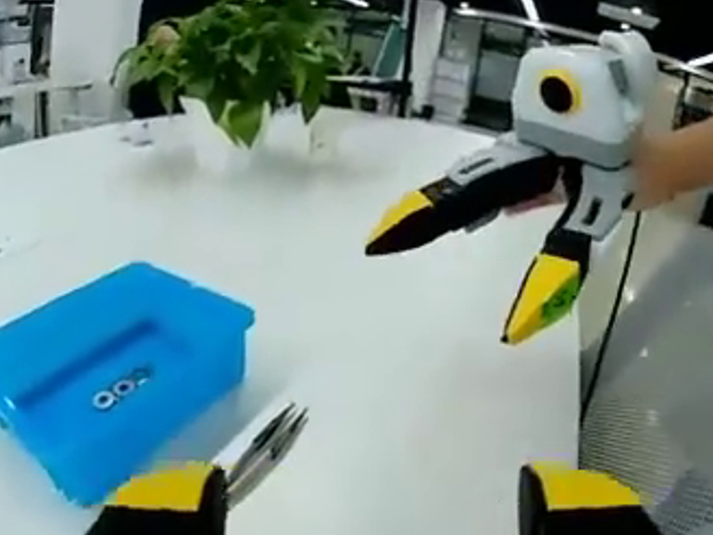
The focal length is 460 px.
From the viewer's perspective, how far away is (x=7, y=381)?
0.23 m

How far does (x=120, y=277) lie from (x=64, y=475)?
17.9cm

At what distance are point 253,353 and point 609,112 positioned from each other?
292 mm

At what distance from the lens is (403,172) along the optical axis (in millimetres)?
934

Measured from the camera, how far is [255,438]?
25.8 cm

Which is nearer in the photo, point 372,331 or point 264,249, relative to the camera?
point 372,331

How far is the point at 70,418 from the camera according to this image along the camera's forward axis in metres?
0.24

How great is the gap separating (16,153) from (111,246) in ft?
2.10

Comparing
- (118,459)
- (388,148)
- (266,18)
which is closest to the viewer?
(118,459)

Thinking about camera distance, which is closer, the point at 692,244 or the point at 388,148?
the point at 692,244

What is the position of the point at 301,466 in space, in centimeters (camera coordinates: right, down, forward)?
(-3.2, 11.6, 24.7)

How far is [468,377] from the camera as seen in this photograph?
34.3 centimetres

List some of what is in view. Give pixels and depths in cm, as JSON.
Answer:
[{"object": "container", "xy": [122, 370], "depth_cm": 28.9}, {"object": "table", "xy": [446, 290], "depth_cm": 47.6}]

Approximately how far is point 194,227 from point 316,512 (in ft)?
1.35

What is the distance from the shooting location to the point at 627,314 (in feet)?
1.18

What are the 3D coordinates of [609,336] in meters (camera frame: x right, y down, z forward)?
(0.230, 0.063, 0.369)

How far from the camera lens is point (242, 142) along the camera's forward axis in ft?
2.35

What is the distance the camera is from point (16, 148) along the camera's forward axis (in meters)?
0.83
